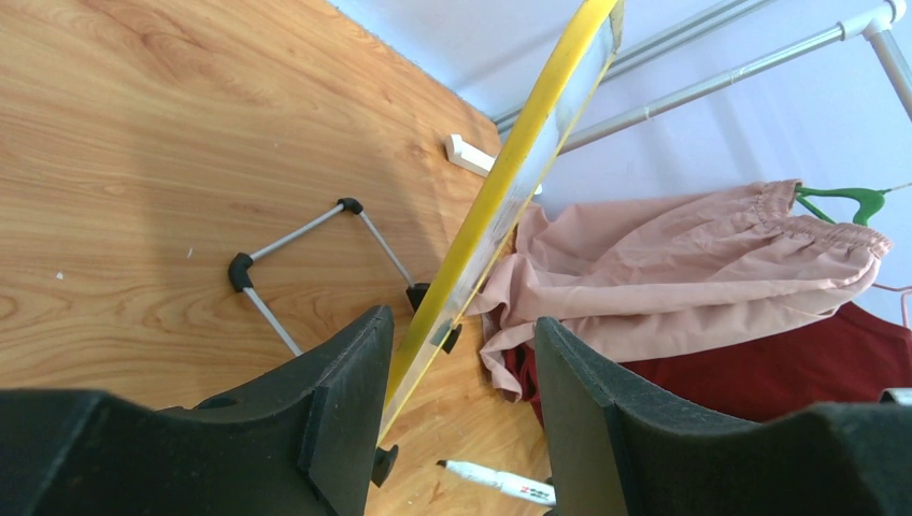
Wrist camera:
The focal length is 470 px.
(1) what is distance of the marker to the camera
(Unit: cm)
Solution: 22.7 centimeters
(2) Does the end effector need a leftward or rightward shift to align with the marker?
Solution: Right
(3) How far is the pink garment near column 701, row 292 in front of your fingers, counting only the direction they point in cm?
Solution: 20.2 centimeters
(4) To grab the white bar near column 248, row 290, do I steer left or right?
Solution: Left
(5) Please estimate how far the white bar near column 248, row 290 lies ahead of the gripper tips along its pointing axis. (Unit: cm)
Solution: 8.5 centimeters
